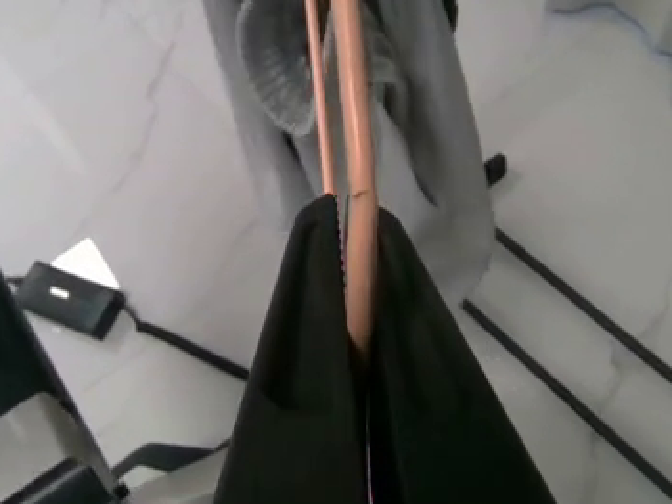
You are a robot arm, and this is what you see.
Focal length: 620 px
depth reading for point column 238, row 284: 1.197 metres
depth reading for point column 232, row 357: 1.127 metres
depth reading for point column 215, row 146: 1.374 metres
depth reading for point column 66, row 296: 1.167 metres
depth reading for point column 52, row 252: 1.255 metres
depth reading for point column 571, row 284: 1.138 metres
